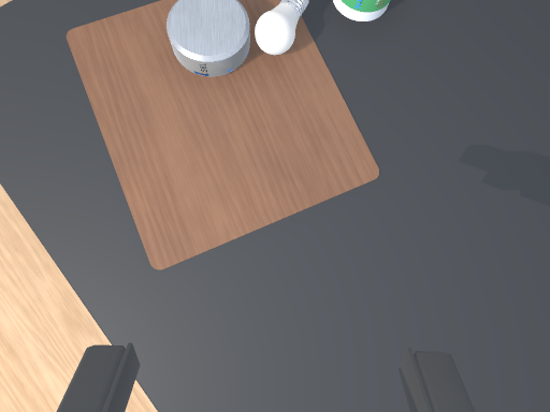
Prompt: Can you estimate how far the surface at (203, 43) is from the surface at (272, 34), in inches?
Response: 3

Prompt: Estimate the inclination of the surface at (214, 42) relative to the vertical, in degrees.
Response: 90

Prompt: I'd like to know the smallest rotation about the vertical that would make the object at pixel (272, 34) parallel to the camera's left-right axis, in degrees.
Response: 60

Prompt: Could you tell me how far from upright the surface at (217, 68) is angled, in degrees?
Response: 0

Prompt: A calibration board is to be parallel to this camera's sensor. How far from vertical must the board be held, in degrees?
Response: 78

